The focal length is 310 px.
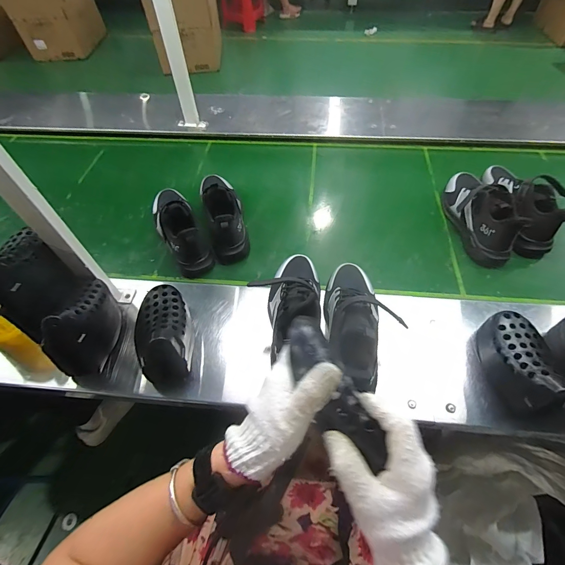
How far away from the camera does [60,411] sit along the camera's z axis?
1192 millimetres

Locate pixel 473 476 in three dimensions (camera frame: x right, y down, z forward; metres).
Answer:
(0.400, 0.405, 0.654)

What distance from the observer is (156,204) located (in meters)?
0.763

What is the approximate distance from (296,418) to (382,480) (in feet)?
0.295

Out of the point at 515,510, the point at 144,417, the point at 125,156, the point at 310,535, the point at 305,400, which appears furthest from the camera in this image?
the point at 144,417

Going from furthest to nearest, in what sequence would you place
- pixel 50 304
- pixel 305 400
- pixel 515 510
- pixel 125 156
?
1. pixel 125 156
2. pixel 515 510
3. pixel 50 304
4. pixel 305 400

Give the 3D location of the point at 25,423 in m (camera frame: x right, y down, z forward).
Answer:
(-0.936, 0.514, 1.137)

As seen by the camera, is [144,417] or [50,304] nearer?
[50,304]

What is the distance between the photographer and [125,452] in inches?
45.85

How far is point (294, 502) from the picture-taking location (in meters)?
0.528

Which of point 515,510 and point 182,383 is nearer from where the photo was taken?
point 182,383

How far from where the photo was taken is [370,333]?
17.24 inches

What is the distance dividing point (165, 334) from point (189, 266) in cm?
23.7

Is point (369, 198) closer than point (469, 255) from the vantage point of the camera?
No

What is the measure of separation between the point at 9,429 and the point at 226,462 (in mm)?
1285

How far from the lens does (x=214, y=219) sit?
64.9 cm

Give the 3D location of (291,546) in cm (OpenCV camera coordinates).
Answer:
(1.3, 36.8, 43.5)

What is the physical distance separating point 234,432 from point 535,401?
427 mm

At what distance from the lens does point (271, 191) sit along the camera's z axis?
84.3cm

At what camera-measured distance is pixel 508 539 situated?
58.6 centimetres

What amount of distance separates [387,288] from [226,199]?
15.44 inches

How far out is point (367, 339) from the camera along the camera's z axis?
1.426 feet

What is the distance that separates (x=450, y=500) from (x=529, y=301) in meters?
0.441
